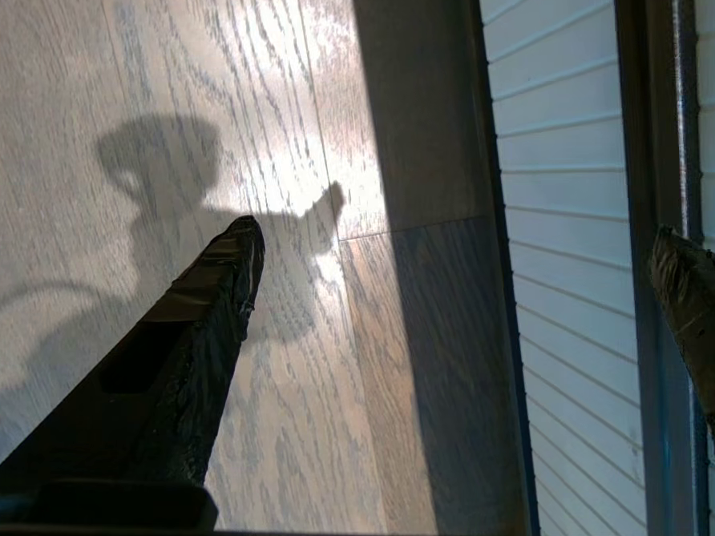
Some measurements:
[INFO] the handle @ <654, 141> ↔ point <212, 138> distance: 312 mm.
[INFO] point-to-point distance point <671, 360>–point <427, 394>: 293 mm.
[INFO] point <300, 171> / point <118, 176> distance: 128 mm.
